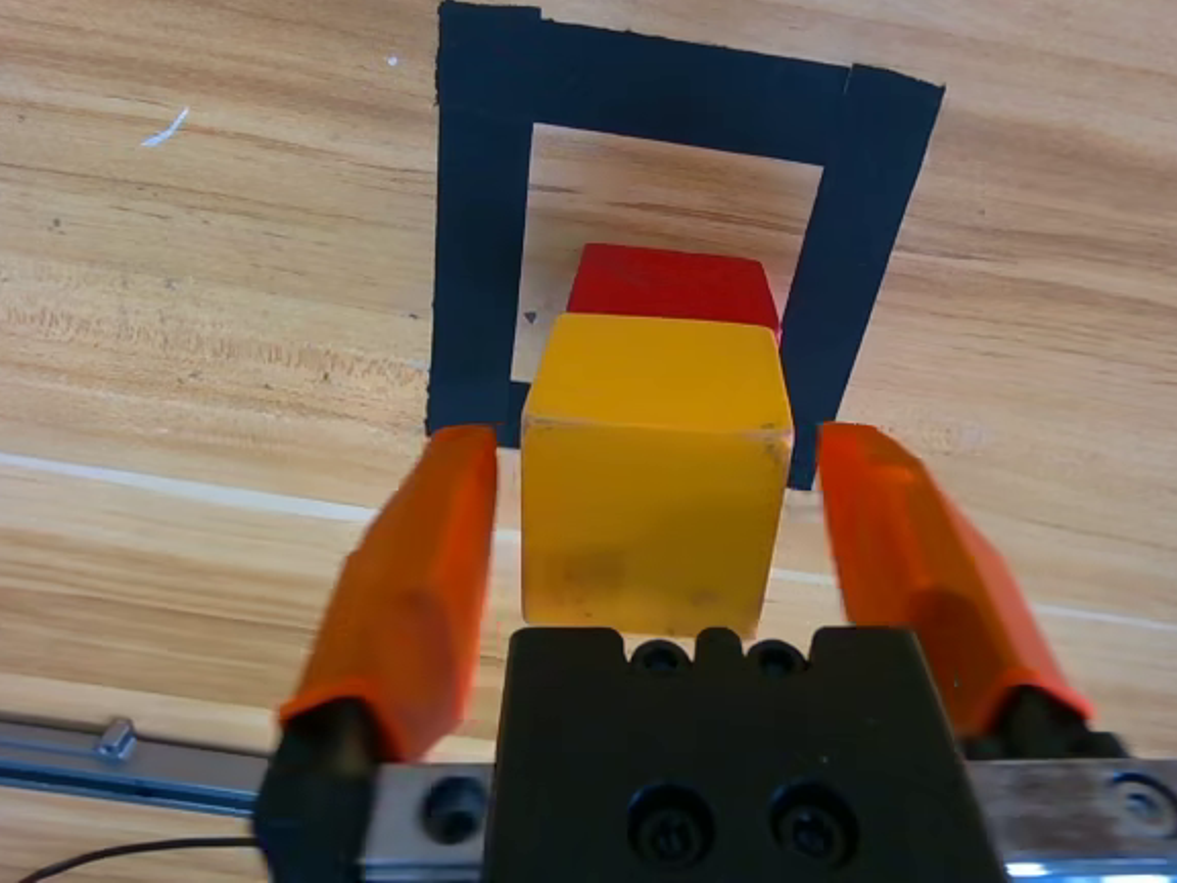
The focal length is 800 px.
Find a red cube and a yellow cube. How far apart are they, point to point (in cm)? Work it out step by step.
Red cube: pixel (634, 281), depth ≈ 16.0 cm
Yellow cube: pixel (656, 422), depth ≈ 11.3 cm
Offset in the image plane ≈ 2.7 cm
Depth offset = 16.0 − 11.3 = 4.7 cm
Distance = √(offset in the image plane² + depth offset²) = √(2.7² + 4.7²) = 5.4 cm
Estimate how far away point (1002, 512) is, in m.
0.213
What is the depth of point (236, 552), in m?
0.232
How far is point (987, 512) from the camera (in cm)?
21.3
